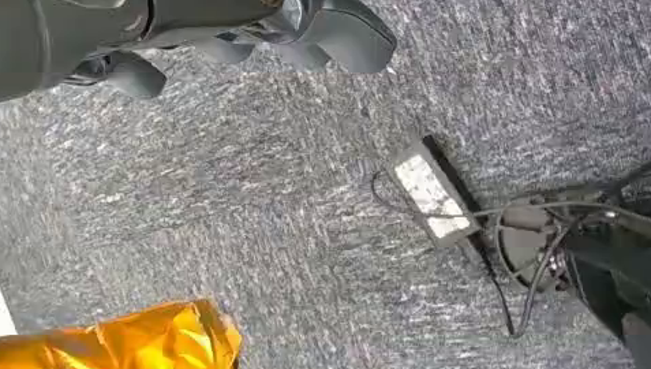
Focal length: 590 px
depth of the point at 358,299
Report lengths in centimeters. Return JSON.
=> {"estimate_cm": 75.7}
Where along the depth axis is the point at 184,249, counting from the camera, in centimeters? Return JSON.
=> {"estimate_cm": 88.8}
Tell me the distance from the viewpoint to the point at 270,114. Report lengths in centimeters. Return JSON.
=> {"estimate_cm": 75.6}
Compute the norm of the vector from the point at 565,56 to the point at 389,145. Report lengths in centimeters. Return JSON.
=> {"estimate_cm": 19.6}
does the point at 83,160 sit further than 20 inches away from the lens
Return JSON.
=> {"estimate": true}
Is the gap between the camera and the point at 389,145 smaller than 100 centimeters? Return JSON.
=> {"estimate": true}
